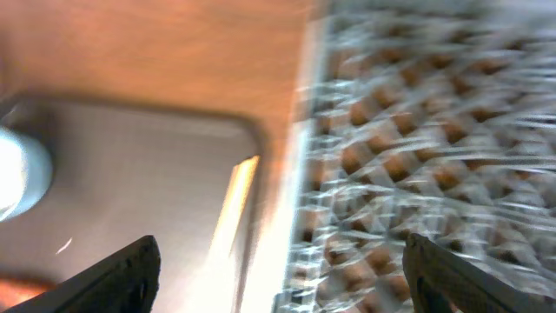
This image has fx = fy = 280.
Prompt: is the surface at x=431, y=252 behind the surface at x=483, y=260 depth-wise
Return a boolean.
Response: false

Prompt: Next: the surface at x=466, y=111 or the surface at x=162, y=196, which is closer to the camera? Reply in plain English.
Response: Depth-wise, of the surface at x=466, y=111 and the surface at x=162, y=196, the nearer is the surface at x=466, y=111.

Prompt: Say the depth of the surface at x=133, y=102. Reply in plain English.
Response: The estimated depth of the surface at x=133, y=102 from the camera is 38.5 centimetres.

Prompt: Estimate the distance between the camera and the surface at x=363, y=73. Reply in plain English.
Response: From the lens, the surface at x=363, y=73 is about 33.5 centimetres away.

